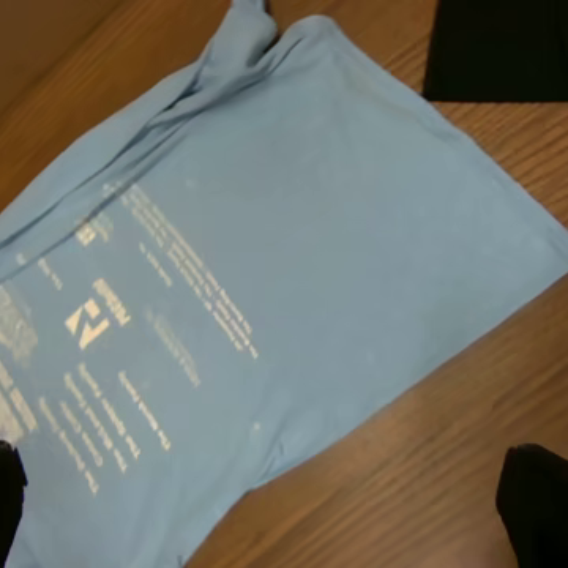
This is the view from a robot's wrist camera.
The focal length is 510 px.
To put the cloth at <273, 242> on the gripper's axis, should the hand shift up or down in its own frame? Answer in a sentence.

For pointing at the cloth at <273, 242>, the required vertical shift in the gripper's own frame is down.

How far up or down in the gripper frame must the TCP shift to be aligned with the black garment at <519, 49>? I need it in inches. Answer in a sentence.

The up/down move of the end effector in its own frame that lines it up with the black garment at <519, 49> is 2.8 inches up.

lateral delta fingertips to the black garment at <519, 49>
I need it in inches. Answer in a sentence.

To be in line with the black garment at <519, 49>, the fingertips should slide 8.3 inches to the right.

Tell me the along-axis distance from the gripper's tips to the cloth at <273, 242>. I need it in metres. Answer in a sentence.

Only counting the approach direction, the cloth at <273, 242> is forward of the fingertip plane by 0.372 metres.

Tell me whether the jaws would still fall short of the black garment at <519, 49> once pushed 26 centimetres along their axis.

yes

